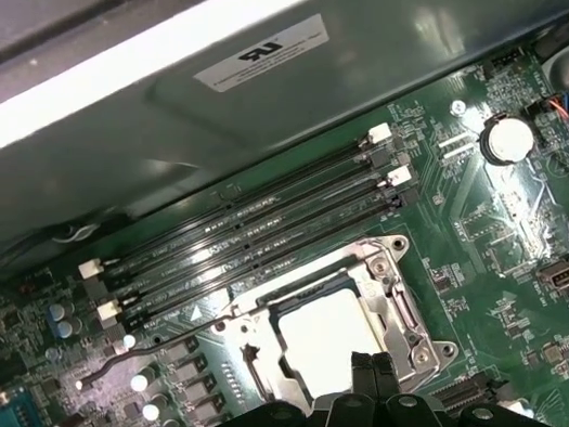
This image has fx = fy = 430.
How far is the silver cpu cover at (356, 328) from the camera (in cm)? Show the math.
Physical size ≈ 8.2 cm
Edge pixels: (253, 376), (413, 302)
Apparent size = sqrt((413 - 253)^2 + (376 - 302)^2) = 176 px
Depth = focal length * physical size / apparent size = 430 * 8.2 / 176 = 20.0 cm
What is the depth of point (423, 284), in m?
0.203
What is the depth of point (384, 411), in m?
0.108
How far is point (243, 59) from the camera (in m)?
0.093
